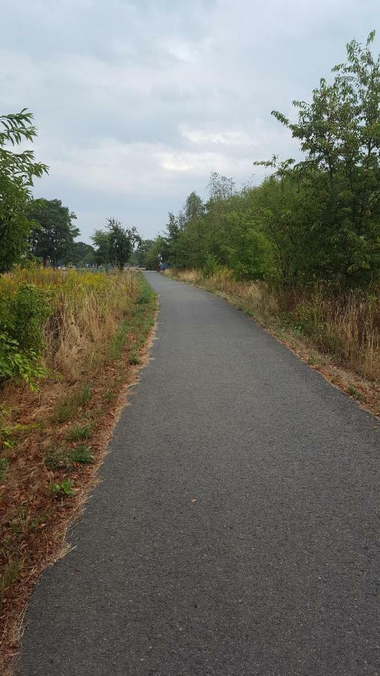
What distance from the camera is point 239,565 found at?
2514mm

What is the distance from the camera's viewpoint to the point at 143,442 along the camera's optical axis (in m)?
4.27

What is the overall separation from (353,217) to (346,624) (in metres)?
8.86

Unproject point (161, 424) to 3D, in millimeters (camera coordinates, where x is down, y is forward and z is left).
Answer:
(1029, 4727, 343)

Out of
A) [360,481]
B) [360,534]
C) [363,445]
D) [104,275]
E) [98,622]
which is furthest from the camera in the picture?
[104,275]

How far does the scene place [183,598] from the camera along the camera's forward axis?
7.43 feet

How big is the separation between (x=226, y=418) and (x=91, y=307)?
214 inches

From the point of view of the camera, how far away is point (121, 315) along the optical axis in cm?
1239

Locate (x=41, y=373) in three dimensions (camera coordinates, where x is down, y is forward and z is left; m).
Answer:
(0.32, 3.62, 1.35)

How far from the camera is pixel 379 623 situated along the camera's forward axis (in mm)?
2072

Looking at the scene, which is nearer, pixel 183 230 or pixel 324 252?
pixel 324 252

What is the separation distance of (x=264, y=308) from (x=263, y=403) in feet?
27.8

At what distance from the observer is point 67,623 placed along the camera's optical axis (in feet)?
6.97

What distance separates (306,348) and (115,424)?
4913mm

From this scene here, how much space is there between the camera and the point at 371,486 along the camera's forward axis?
3.36 meters

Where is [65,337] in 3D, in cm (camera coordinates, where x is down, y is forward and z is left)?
(-1, 744, 232)

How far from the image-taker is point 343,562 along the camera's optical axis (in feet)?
8.22

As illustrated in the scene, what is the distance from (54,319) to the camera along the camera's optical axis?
26.5 feet

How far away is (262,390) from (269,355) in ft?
6.91

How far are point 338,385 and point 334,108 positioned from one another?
6.98m

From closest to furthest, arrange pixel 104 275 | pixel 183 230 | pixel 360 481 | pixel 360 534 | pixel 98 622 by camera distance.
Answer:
pixel 98 622 < pixel 360 534 < pixel 360 481 < pixel 104 275 < pixel 183 230

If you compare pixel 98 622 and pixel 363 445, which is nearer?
pixel 98 622

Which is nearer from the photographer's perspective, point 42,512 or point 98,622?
point 98,622
